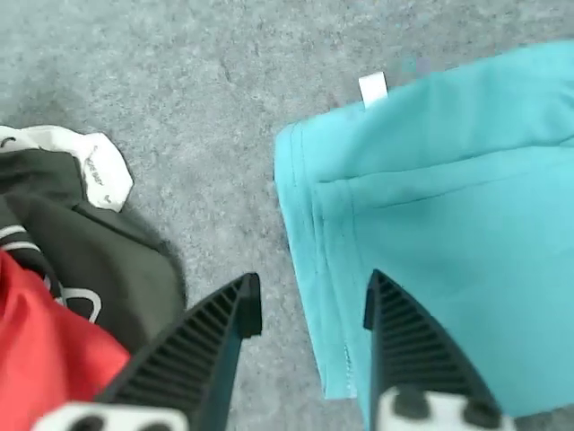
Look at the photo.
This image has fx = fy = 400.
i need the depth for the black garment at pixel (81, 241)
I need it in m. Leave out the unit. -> 0.229
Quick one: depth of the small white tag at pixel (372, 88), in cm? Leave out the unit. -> 23.3
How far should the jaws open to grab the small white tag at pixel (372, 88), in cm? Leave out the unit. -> 1.5
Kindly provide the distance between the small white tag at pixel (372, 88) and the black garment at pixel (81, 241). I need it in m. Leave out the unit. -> 0.187
